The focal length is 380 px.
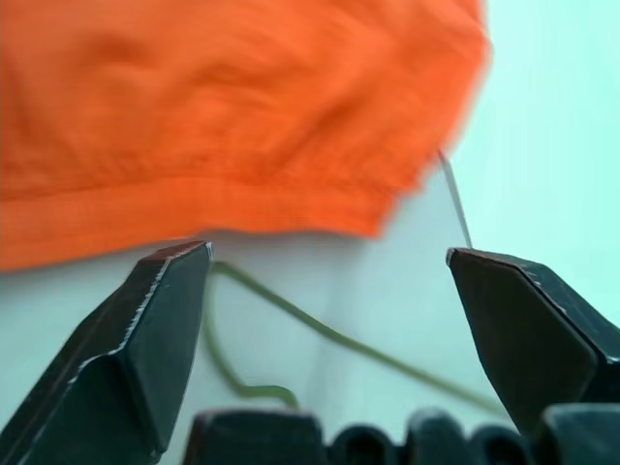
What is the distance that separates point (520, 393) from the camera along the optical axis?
7.2cm

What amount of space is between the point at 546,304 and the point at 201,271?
0.073 meters

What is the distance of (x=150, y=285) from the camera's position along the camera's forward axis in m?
0.068

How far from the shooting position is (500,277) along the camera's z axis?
78 millimetres

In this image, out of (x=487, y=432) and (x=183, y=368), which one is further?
(x=183, y=368)

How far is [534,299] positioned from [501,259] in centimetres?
1.4

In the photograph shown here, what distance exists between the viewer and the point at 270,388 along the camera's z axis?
0.548 feet

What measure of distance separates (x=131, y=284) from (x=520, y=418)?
0.077 metres

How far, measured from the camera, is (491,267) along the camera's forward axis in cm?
8.1

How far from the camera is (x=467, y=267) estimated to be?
9.3cm

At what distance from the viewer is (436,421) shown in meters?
0.059

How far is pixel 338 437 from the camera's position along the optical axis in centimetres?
5.8

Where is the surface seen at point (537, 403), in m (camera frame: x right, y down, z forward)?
(0.041, 0.031, 0.067)

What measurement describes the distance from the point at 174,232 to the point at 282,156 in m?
0.062

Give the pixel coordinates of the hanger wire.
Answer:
[339, 335]

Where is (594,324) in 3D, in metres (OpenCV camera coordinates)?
(0.047, 0.015, 0.061)

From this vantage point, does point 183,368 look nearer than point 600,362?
No
